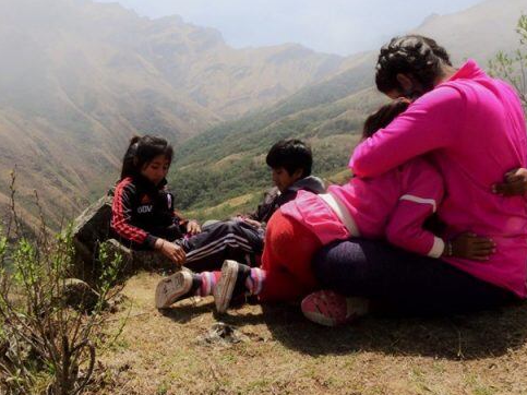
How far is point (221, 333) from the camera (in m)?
3.104
